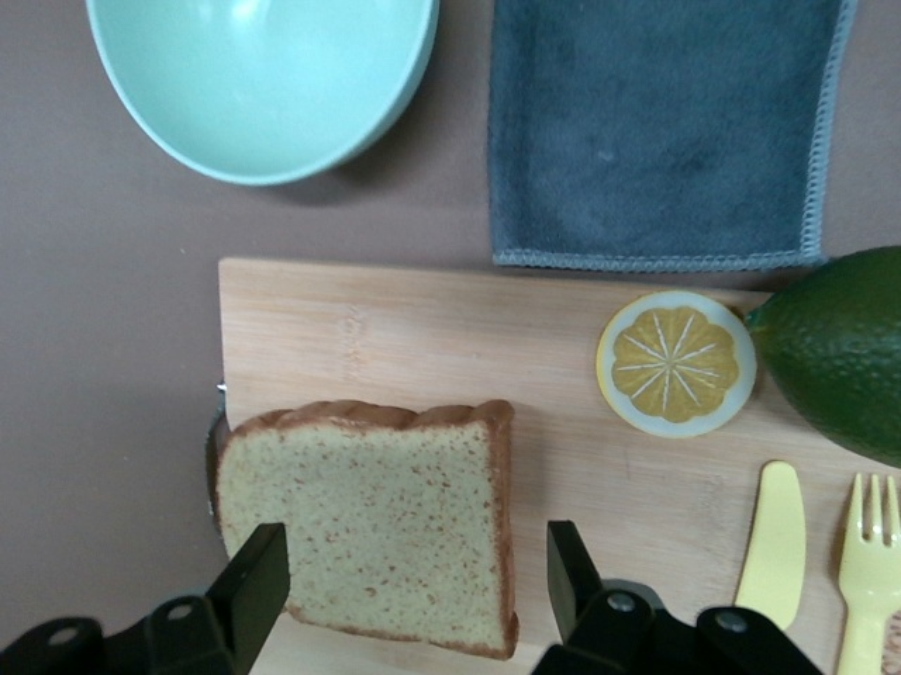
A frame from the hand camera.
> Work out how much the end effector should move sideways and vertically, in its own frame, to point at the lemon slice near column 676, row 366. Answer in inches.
right by 3.8 in, up by 1.7 in
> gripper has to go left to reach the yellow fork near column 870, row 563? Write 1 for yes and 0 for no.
0
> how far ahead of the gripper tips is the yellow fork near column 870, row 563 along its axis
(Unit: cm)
about 3.5 cm
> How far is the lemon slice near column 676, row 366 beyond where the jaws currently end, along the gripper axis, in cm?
about 5.1 cm
